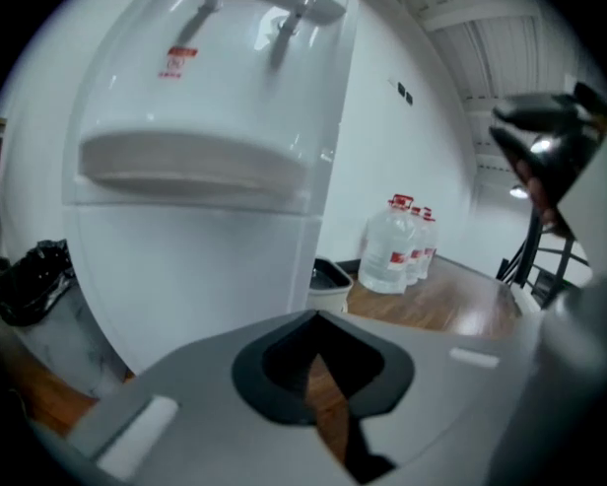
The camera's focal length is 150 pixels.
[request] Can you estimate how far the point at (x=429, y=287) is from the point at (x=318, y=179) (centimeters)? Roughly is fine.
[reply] 122
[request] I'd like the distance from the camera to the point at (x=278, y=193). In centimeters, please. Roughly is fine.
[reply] 15
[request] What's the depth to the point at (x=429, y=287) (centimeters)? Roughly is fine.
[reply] 87
